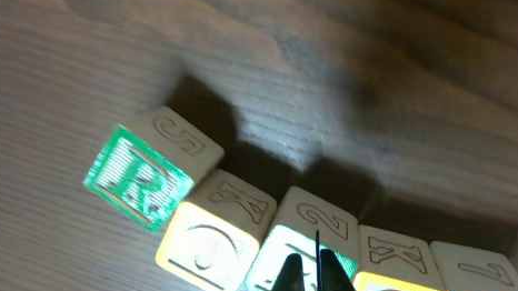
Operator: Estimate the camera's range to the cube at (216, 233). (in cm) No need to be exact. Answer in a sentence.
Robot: The z-distance from the camera to the cube at (216, 233) is 12 centimeters.
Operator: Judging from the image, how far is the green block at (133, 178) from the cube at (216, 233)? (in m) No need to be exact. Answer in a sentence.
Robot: The green block at (133, 178) and the cube at (216, 233) are 0.03 meters apart.
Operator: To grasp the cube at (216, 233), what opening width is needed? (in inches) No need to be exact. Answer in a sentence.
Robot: The span of the cube at (216, 233) from edge to edge is 1 inch.
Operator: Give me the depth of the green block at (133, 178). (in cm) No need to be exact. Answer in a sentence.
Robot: Seen from the camera, the green block at (133, 178) lies at a depth of 12 centimeters.
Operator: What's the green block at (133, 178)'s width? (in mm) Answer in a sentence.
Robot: The width across the green block at (133, 178) works out to 30 millimeters.
